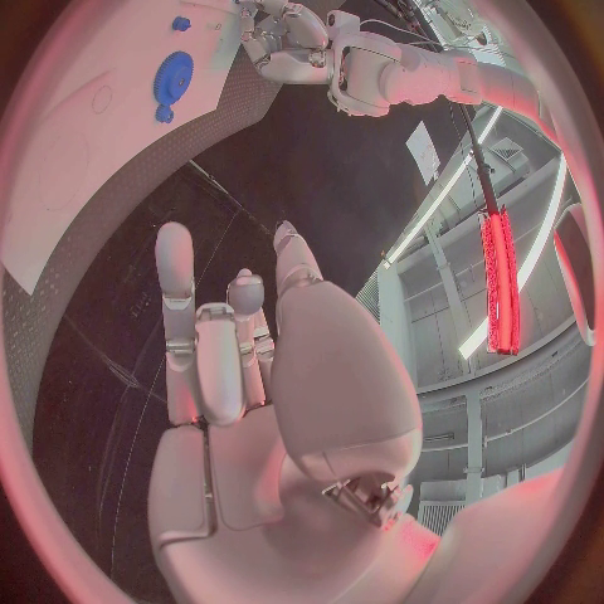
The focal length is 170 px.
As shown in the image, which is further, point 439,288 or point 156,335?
point 439,288

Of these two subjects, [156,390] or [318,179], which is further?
[318,179]

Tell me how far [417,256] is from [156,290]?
3.627m

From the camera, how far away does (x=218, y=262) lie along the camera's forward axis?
2.481 ft

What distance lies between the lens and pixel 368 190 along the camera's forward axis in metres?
0.860

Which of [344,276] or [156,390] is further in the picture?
[344,276]

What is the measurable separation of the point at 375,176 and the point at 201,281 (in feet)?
3.368

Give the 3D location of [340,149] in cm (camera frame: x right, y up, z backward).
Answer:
(23.6, 65.1, -74.9)

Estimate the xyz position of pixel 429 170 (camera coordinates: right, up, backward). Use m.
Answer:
(0.881, 0.693, -0.783)

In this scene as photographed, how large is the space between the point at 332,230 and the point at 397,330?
1743 millimetres

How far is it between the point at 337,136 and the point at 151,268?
1.020m

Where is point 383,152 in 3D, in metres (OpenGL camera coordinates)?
(0.497, 0.681, -0.753)

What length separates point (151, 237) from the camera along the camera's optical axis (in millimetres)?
558

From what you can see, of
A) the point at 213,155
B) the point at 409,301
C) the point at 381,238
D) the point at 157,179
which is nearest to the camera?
the point at 157,179

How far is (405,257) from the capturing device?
114.19 inches

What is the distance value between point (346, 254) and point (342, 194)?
313mm

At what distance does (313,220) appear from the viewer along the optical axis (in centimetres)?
94.2

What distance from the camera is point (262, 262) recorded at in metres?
0.913

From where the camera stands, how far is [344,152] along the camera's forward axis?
759 millimetres

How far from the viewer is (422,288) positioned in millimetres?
2482

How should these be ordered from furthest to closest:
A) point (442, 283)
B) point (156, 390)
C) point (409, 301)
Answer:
point (409, 301) > point (442, 283) > point (156, 390)

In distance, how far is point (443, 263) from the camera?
200.9 cm

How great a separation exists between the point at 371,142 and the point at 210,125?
2.826ft
